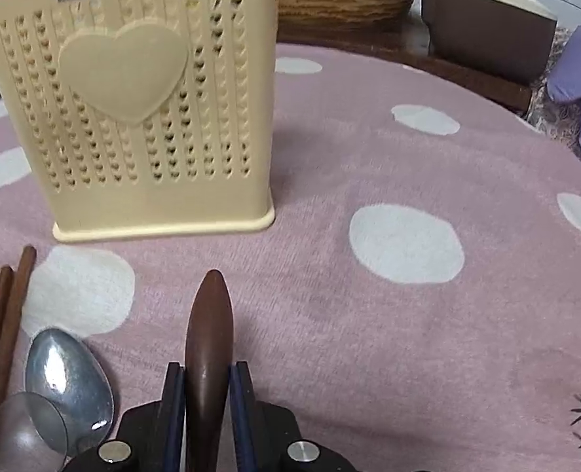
The pink polka-dot tabletop at 435,348 is at a depth of 17.1 cm.
The front-to-back separation from the point at 6,253 back to the point at 436,190 is 7.1 cm.
Of the holder at 141,112 and the point at 382,220, the camera is farther from the point at 382,220.
The point at 283,395 sits 14.9 cm from the camera.
Taking depth into account, the point at 382,220 and the pink polka-dot tabletop at 435,348 are 9.1 cm apart.
The point at 97,392 lies at roughly 13.2 cm from the camera.
From the viewpoint of this photo, the point at 95,59 is 14.7 cm away.
In camera coordinates, the point at 8,89 has a depth of 14.6 cm.
